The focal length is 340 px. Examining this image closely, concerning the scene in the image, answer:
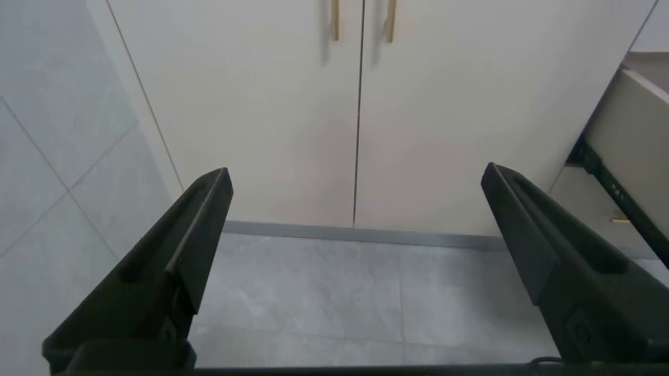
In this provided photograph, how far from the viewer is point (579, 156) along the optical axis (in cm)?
64.6

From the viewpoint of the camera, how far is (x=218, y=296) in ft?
2.86

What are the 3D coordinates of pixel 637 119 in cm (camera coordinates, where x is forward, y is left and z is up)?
(52.6, -47.7, 11.5)

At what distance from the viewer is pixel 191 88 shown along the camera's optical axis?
633 millimetres

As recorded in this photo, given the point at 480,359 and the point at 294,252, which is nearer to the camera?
the point at 480,359

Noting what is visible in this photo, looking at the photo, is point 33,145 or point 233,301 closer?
point 33,145

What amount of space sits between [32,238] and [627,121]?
93.6 centimetres

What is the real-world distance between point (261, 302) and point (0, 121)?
0.61 meters

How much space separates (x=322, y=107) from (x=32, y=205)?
1.553 ft

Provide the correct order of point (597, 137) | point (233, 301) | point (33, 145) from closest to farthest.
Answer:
point (33, 145), point (597, 137), point (233, 301)

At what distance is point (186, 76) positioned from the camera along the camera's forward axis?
0.62 meters

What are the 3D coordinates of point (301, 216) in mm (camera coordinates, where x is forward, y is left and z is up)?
(858, 80, -61)

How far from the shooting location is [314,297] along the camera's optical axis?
0.86 metres

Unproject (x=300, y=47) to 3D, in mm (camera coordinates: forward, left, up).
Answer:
(558, 54, 239)

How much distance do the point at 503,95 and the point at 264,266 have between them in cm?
70.1

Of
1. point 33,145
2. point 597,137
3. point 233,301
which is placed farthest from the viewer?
point 233,301

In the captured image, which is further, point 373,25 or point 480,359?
point 480,359

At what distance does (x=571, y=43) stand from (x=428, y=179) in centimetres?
33.4

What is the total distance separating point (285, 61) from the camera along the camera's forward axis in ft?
1.90

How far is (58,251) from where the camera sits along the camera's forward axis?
0.53m

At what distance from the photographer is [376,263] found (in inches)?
36.44

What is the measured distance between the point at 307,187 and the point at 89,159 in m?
0.42

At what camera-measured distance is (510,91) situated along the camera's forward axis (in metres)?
0.57
